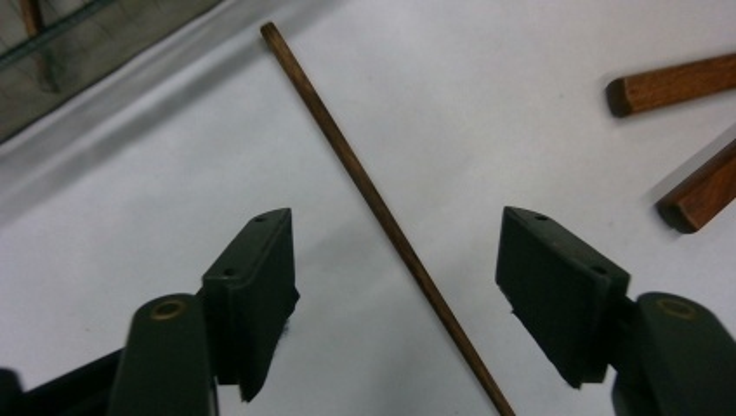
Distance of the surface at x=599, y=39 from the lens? 15.7 centimeters
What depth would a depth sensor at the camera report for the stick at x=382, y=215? 14.7 centimeters
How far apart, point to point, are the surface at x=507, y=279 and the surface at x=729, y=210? 13.2 centimeters
